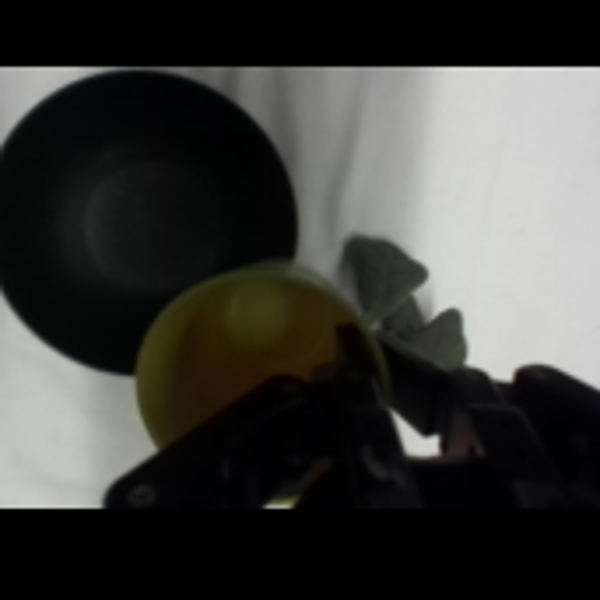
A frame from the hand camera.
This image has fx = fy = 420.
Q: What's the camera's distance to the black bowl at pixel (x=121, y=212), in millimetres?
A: 292 millimetres.
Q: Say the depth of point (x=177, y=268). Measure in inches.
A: 12.1 inches.
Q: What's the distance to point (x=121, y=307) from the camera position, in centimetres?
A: 29.3 centimetres.
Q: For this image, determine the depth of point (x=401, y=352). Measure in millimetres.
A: 140 millimetres.
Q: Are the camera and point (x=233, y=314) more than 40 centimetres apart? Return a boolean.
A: False
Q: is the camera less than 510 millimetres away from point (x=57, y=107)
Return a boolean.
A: True
